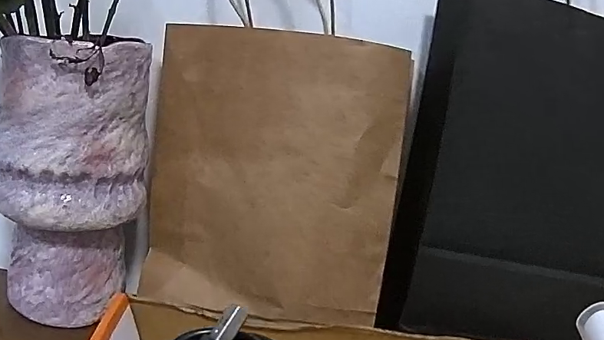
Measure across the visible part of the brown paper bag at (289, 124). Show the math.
Actual span ~ 20.4 cm
Opposite edges: (157, 107), (401, 140)
Span in the image = sqrt((401 - 157)**2 + (140 - 107)**2) = 246 px
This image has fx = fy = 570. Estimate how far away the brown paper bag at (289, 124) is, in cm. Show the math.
Depth = focal length * actual span / span in the image = 570 * 20.4 / 246 = 47.3 cm
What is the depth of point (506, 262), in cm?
39.5
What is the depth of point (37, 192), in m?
0.42
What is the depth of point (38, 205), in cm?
42.1
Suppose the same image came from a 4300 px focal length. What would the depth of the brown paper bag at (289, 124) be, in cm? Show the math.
Depth = focal length * actual span / span in the image = 4300 * 20.4 / 246 = 356.6 cm
